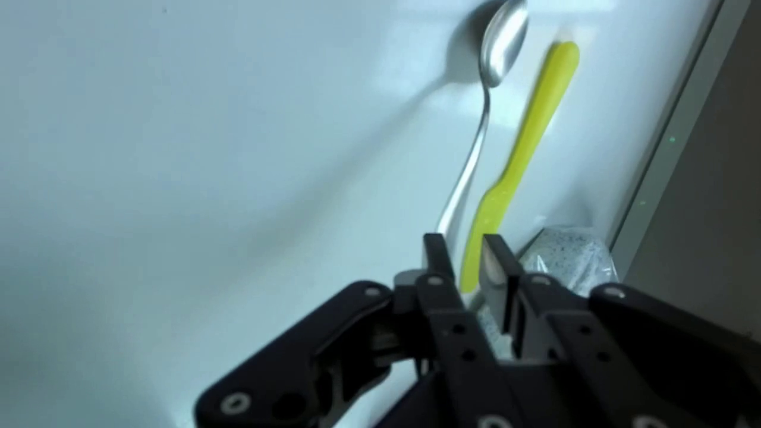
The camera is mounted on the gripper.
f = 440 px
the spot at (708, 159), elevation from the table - 1.6 inches
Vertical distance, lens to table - 6.9 inches
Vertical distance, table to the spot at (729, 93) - 1.5 inches
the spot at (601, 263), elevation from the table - 1.2 inches
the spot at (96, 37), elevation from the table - 0.0 inches
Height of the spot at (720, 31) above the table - 0.6 inches
